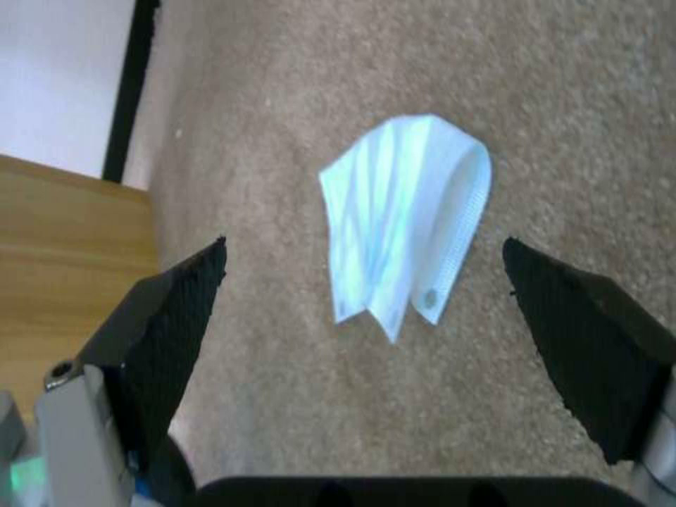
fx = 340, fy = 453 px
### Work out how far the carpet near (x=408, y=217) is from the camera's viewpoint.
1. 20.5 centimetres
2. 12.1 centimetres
1

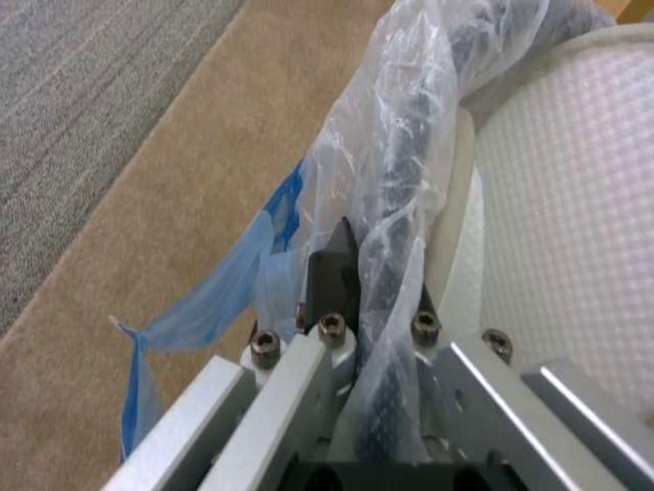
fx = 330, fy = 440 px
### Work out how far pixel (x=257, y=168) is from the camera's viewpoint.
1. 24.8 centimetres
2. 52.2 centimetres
2

